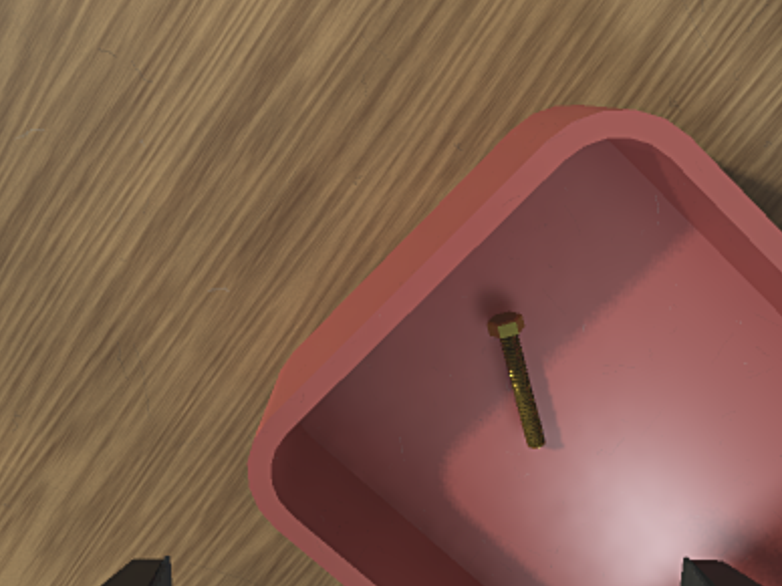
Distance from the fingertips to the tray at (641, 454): 143 mm.
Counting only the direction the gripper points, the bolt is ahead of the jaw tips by 107 mm.
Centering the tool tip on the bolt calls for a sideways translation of 38 mm right.
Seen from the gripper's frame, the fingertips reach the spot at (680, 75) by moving 80 mm right, 77 mm up and 112 mm forward.
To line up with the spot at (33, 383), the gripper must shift left.
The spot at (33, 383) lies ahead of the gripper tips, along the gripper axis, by 123 mm.
